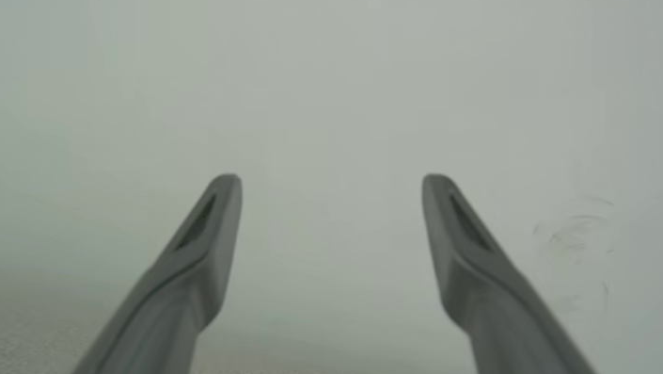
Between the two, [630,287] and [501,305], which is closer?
[501,305]

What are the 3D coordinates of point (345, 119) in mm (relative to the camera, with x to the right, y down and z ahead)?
(16, -80, 533)

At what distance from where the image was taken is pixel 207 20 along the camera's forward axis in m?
0.509

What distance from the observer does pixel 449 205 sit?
9.5 cm

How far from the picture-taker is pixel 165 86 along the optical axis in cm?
53.4

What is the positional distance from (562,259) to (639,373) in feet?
0.676

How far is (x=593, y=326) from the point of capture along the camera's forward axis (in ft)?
1.961

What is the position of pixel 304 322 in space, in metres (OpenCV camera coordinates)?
(-0.037, 0.179, 0.620)

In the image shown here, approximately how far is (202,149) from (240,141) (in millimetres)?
48

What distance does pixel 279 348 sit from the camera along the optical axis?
0.632 metres

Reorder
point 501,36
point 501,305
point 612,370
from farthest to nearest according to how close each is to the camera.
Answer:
1. point 612,370
2. point 501,36
3. point 501,305

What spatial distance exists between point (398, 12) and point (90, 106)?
15.03 inches

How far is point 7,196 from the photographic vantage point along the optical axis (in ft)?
1.941

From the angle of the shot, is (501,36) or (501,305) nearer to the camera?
(501,305)

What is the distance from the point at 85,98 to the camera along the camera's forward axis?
54.5 cm

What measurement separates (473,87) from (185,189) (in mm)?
366

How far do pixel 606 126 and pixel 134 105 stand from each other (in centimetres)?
55.2

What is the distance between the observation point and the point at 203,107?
1.767 ft

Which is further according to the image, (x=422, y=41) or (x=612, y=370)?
(x=612, y=370)

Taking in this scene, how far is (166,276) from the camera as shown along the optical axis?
0.253ft

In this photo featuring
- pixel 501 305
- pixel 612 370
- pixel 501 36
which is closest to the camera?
pixel 501 305

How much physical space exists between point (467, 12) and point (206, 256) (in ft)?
1.602

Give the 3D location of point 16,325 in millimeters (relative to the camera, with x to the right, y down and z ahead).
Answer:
(-272, 119, 393)
